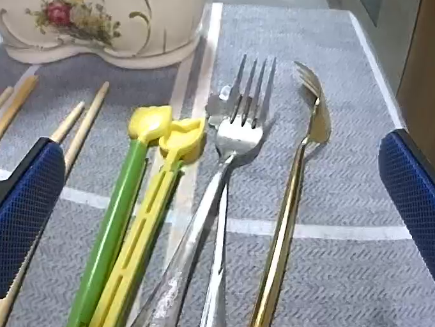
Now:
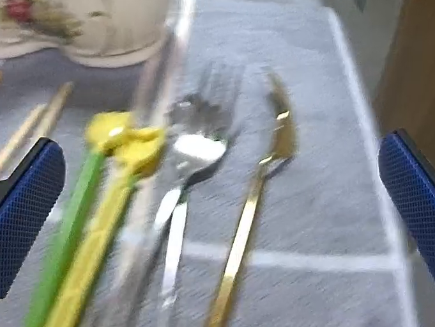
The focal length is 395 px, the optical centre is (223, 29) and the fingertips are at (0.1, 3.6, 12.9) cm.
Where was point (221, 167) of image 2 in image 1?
[260, 153]
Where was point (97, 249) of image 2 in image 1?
[144, 231]
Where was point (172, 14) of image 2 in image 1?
[203, 20]
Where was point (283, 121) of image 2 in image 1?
[316, 108]
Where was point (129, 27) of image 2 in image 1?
[166, 29]
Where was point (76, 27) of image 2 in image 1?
[115, 29]
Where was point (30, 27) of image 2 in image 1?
[69, 32]
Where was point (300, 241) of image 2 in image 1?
[341, 215]
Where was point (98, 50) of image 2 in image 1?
[135, 51]
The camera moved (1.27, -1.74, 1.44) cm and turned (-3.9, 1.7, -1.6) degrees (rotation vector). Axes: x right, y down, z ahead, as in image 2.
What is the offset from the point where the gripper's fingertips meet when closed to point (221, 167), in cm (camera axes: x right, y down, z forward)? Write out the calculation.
In image 1: (260, 153)
Lens distortion: small
Without the rotation = (260, 153) rotated by (3.9, -1.7, 1.6) degrees = (245, 125)
Shift in y = 125 - 167 = -42 px
Pixels from centre = 125 - 29 = 96 px
Depth = (focal length · move down - pixels from centre · move ahead) / shift = (395 · (-1.74) - 96 · 1.44) / (-42) = (-687.3 - 138.24) / (-42) = -825.54 / (-42) = 19.7 cm
Right of the camera ≈ -0.1 cm
Down from the camera ≈ 7.2 cm
Offset = (right, down, depth) - fingertips = (-0.1, 7.2, 19.7) - (0.1, 3.6, 12.9) = (-0.2, 3.6, 6.8) cm
Is that point where the fingertips would close? no
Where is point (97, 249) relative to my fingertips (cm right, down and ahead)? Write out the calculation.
In image 1: (144, 231)
Lens distortion: too large to triangulate
Depth ≈ 13.8 cm
Right of the camera ≈ -5.2 cm
Down from the camera ≈ 9.0 cm
Offset = (right, down, depth) - fingertips = (-5.2, 9.0, 13.8) - (0.1, 3.6, 12.9) = (-5.3, 5.4, 0.9) cm
Is that point where the fingertips would close? no
